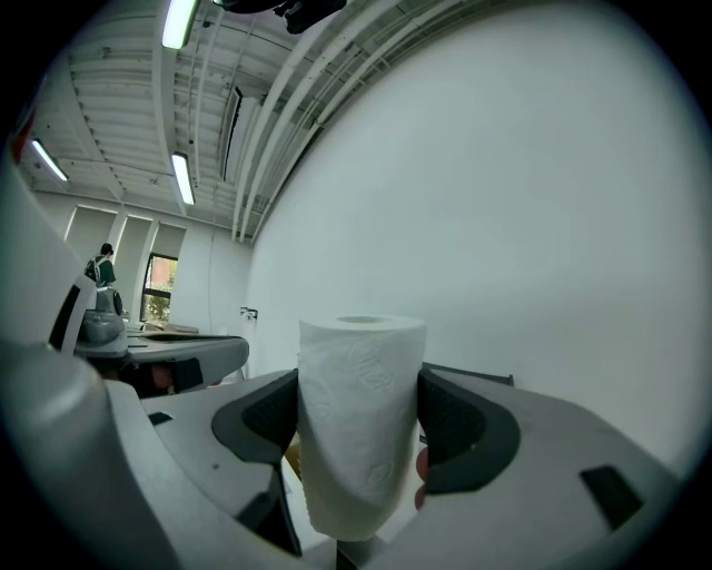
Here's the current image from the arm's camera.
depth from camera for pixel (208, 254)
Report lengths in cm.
Its depth is about 323.1 centimetres.

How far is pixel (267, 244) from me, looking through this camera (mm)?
That's 1918 millimetres.

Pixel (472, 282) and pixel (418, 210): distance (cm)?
19.3 centimetres

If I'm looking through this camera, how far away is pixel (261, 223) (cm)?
About 282.8 centimetres from the camera.

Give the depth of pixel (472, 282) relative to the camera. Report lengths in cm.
Close to 24.0 centimetres.

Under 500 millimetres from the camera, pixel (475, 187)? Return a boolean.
true

